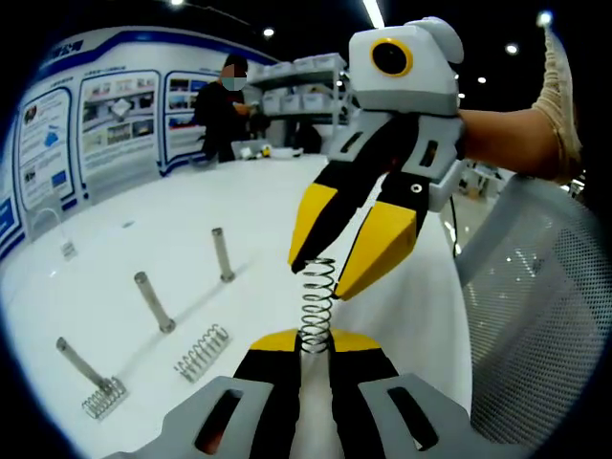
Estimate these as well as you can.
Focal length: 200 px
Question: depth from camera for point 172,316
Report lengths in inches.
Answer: Approximately 5.8 inches.

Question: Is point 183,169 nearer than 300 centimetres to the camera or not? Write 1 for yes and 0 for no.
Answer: 1

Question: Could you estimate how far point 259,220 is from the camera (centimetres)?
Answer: Approximately 34.5 centimetres.

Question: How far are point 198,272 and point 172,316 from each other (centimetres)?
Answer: Approximately 7.1 centimetres.

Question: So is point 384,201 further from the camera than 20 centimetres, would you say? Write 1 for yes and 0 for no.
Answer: 0

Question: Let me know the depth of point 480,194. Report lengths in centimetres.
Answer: Approximately 388.7 centimetres.

